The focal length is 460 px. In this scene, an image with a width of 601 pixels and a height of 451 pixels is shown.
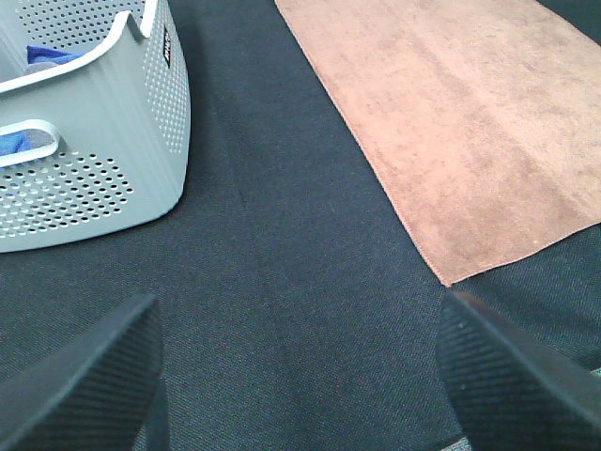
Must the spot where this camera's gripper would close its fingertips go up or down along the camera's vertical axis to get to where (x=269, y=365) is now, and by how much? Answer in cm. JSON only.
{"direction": "down", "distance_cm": 9.5}

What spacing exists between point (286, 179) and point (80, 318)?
23.4 centimetres

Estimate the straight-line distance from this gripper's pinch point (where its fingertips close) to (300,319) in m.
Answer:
0.275

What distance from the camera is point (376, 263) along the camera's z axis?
0.413 m

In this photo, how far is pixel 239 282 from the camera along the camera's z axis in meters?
0.419

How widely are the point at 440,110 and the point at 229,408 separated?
37.5cm

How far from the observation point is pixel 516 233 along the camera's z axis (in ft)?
1.356

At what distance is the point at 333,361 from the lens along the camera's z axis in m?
0.363

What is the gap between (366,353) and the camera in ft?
1.191

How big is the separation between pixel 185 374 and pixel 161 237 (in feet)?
0.477

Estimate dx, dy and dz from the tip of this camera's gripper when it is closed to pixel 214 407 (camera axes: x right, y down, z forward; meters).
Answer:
(-0.063, 0.121, 0.232)

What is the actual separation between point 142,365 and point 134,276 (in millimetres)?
354

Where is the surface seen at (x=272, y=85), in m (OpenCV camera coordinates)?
(-0.033, -0.152, 0.594)

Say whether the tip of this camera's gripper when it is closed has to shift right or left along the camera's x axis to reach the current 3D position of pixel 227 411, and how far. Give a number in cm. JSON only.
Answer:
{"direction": "left", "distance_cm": 5.3}

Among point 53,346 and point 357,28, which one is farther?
point 357,28

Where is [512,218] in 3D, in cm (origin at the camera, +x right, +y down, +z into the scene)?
(19.4, 1.2, 42.3)

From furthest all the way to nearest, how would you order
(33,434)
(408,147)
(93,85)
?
1. (408,147)
2. (93,85)
3. (33,434)

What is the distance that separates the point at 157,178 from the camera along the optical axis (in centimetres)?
43.4

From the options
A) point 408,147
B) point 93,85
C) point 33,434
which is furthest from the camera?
point 408,147

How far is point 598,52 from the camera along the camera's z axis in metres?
0.548

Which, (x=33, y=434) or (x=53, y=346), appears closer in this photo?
(x=33, y=434)

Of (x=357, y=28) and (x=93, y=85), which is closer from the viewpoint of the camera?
(x=93, y=85)

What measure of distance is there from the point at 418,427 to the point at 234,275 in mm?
195

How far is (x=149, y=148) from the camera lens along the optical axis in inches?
16.19

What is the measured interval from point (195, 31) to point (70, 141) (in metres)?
0.399

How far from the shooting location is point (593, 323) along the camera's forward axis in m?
0.355

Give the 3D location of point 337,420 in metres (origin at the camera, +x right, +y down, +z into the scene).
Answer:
(0.028, 0.155, 0.335)
